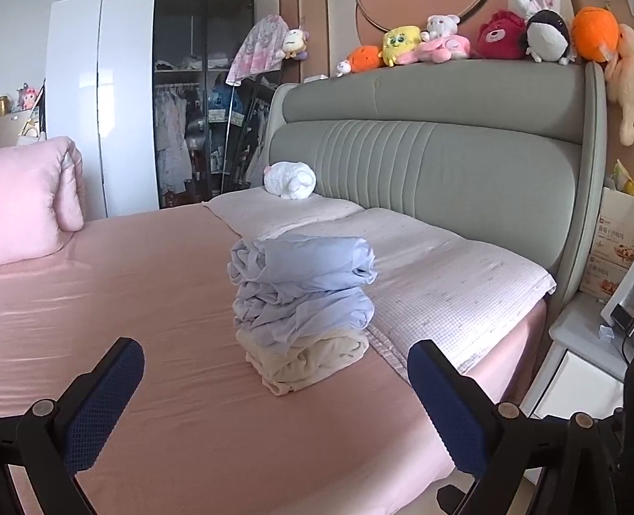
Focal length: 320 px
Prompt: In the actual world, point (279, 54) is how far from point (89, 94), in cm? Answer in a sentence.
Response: The direct distance between point (279, 54) and point (89, 94) works out to 123.3 centimetres.

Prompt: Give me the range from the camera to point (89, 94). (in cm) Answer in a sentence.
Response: From where the picture was taken, point (89, 94) is about 144.6 centimetres away.

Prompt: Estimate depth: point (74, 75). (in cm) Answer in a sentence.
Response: The distance between the lens and point (74, 75) is 133.7 centimetres.

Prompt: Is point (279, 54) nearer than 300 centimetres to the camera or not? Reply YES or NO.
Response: YES.

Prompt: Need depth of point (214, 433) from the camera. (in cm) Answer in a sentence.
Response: The estimated depth of point (214, 433) from the camera is 33.8 centimetres.

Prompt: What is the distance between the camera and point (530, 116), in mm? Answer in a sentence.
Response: The distance between the lens and point (530, 116) is 625 millimetres.

